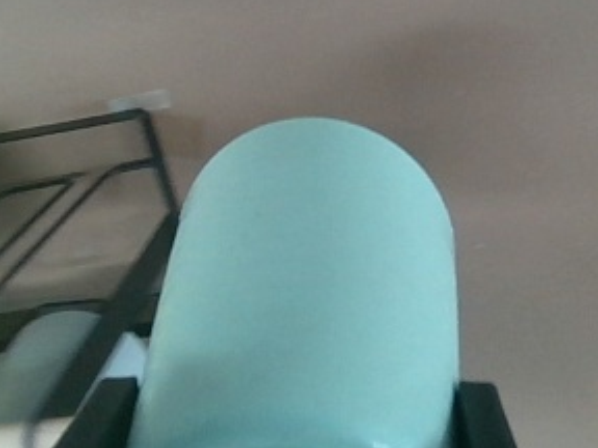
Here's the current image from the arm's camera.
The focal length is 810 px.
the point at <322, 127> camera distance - 191 mm
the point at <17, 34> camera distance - 413 mm
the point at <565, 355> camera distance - 463 mm
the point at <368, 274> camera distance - 153 mm
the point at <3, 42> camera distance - 416 mm
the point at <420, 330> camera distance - 148 mm
